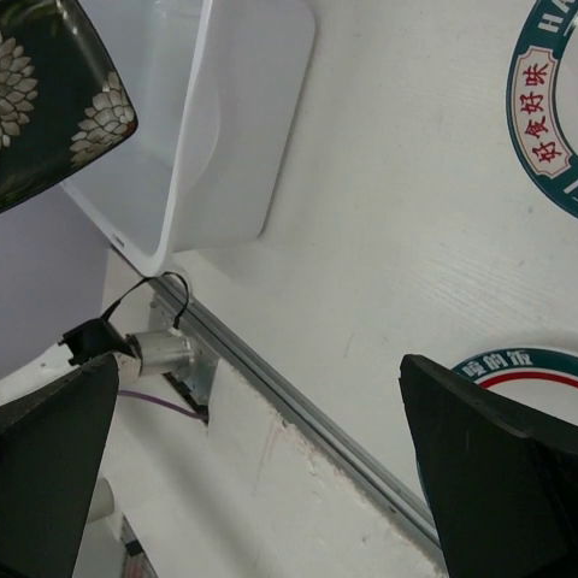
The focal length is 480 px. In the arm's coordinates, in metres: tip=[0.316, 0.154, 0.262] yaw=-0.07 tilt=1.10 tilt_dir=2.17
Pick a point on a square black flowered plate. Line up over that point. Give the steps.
Square black flowered plate: at (22, 78)
Where the gripper would land: (561, 306)
Error right in the picture: about -0.373 m
Error up in the picture: about 0.203 m
Picture right, in the arm's axes = (cos(yaw), sin(yaw)) = (cos(-0.07), sin(-0.07)) = (0.998, -0.070)
Picture up, in the arm's axes = (-sin(yaw), cos(yaw)) = (0.070, 0.998)
Move = error right * picture right + error up * picture up = -0.373 * (0.998, -0.070) + 0.203 * (0.070, 0.998) = (-0.358, 0.229) m
Target = tip + move = (0.316, 0.154) + (-0.358, 0.229) = (-0.042, 0.383) m
Length of the move = sqrt((-0.358)^2 + 0.229^2) = 0.425 m
Lined up to begin with (within 0.02 m)? 0.425 >= 0.02, so no
